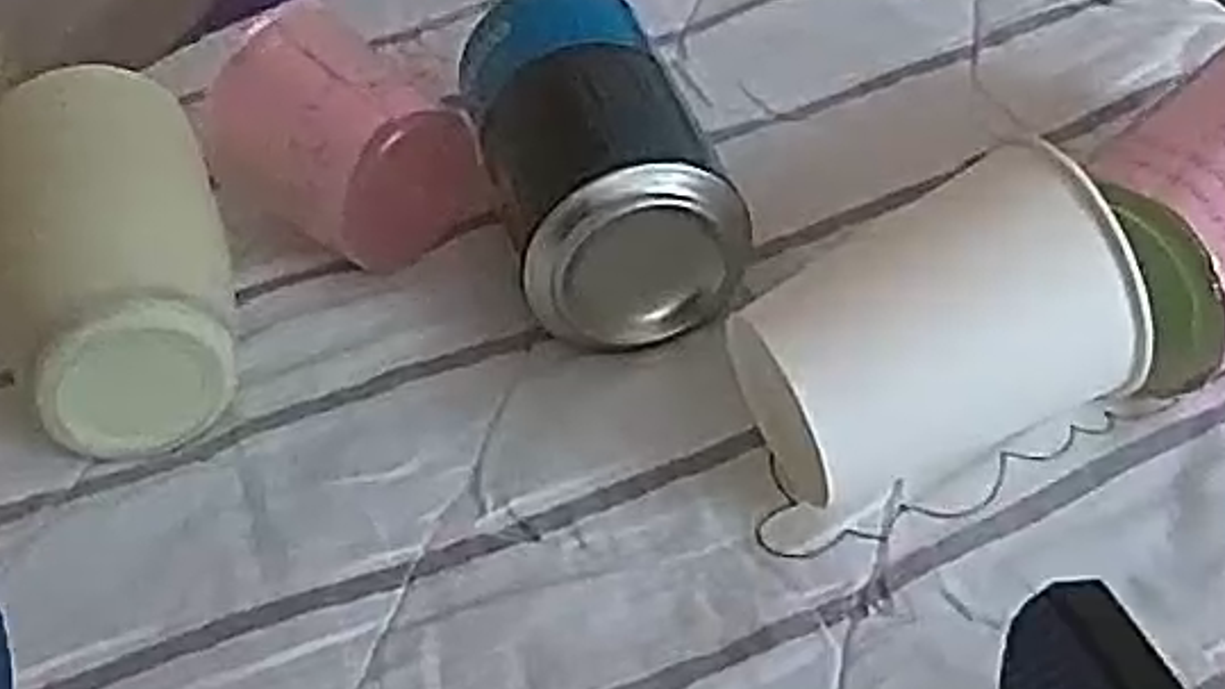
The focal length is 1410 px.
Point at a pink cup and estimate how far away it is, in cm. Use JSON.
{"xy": [339, 135], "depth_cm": 41.1}
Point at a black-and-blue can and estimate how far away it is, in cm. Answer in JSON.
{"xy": [610, 153], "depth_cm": 37.0}
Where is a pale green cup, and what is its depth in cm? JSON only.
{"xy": [101, 258], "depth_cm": 36.5}
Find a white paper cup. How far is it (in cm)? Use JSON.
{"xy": [946, 339], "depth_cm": 30.8}
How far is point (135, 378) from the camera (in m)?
0.366
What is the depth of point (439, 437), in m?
0.375
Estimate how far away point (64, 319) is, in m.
0.353
